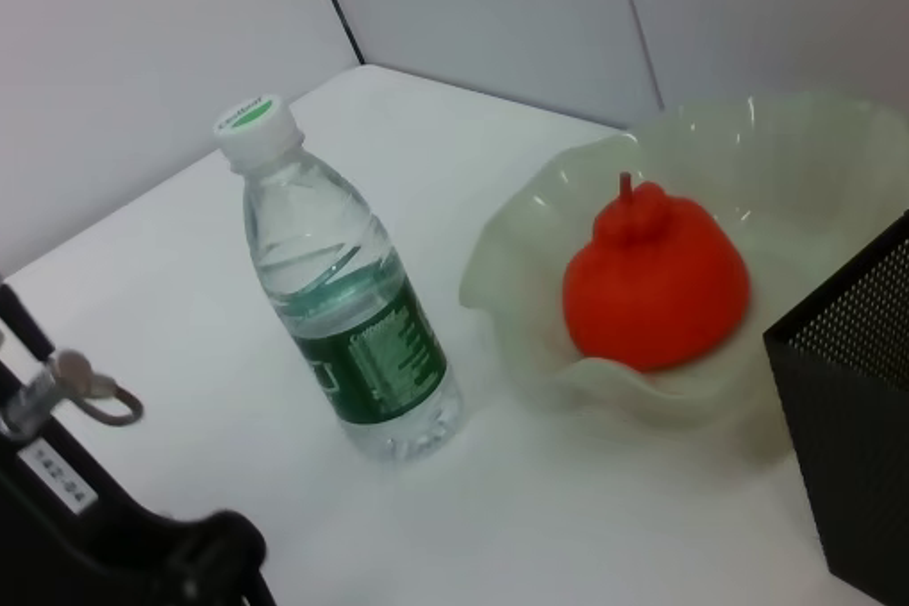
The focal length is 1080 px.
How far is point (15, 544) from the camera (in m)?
0.30
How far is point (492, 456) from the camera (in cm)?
48.7
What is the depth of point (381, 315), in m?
0.46
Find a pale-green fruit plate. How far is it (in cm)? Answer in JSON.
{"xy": [879, 151], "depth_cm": 48.3}
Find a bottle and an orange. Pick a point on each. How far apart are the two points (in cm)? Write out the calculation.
Bottle: at (343, 308), depth ≈ 45.7 cm
Orange: at (652, 279), depth ≈ 46.9 cm
Offset in the image plane ≈ 13.3 cm
Depth offset = 46.9 - 45.7 = 1.2 cm
Distance = sqrt(offset in the image plane^2 + depth offset^2) = sqrt(13.3^2 + 1.2^2) = 13.4 cm
